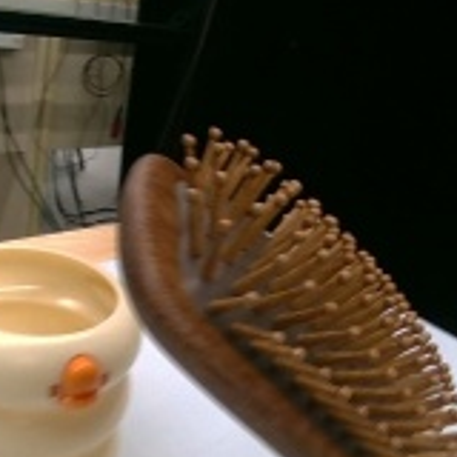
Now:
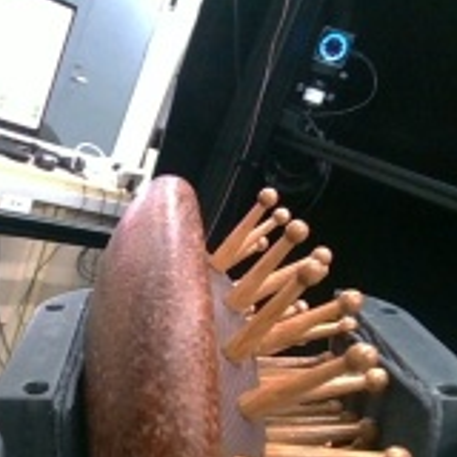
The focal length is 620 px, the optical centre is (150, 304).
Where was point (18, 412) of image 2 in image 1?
on the gripper
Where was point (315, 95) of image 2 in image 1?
out of view
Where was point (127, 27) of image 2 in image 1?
out of view
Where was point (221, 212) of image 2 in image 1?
out of view
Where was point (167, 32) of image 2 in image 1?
out of view
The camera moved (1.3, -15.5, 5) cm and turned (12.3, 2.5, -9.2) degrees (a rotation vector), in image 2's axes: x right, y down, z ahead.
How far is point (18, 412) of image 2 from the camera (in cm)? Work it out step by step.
In image 1: it moves with the camera, so can't triangulate
Depth by eye ~ 7.7 cm
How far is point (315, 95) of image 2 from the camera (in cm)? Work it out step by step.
In image 1: out of view, so can't triangulate
Depth by eye ~ 137.6 cm
